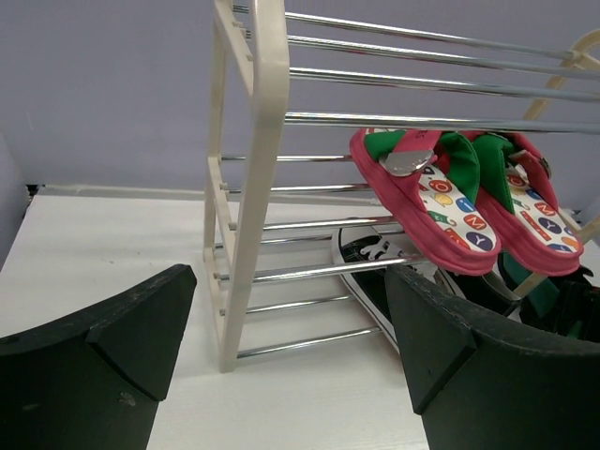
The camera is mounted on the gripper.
Looking at this photo, would you say the point at [126, 81] is nearer to the camera than the point at [341, 223]?
Answer:
No.
Looking at this photo, would you say the point at [58, 382] is nearer to the camera than the point at [184, 69]?
Answer:
Yes.
Looking at this photo, would you say the point at [108, 358] is nearer to the camera than the point at [367, 243]?
Answer:
Yes.
Could you estimate how far the point at [45, 76] is from the camera?
Answer:
About 46.6 cm.
